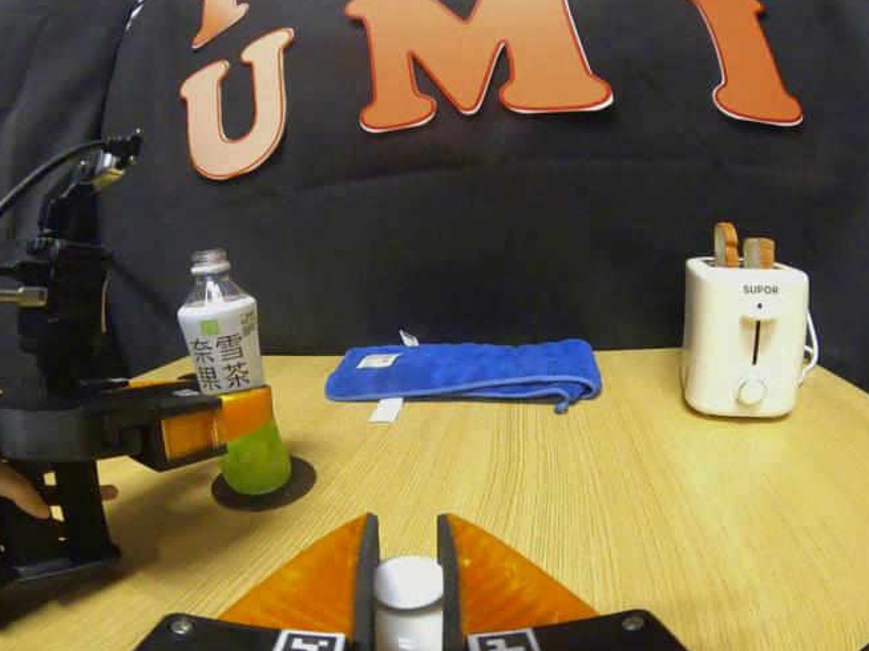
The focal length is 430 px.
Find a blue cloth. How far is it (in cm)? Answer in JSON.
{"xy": [501, 372], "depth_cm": 47.5}
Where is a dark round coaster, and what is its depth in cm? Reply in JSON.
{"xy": [242, 501], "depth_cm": 28.5}
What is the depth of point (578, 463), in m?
0.30
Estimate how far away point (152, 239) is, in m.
0.72
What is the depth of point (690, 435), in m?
0.30
